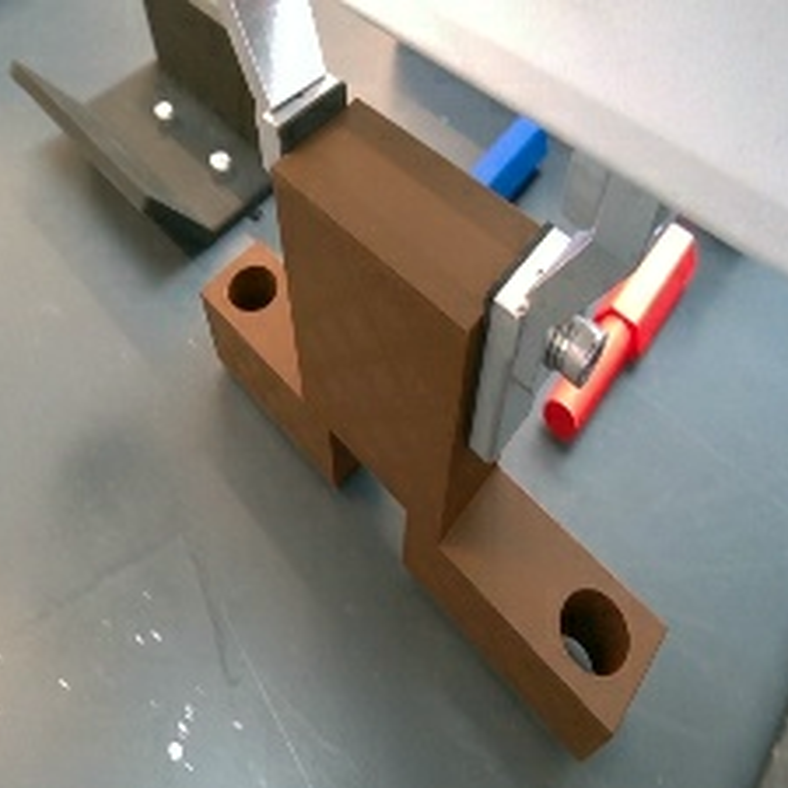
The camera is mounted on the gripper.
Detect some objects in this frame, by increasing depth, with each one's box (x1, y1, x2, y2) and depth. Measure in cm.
- red marker: [543, 224, 697, 441], 22.4 cm
- black metal bracket: [11, 0, 270, 249], 29.7 cm

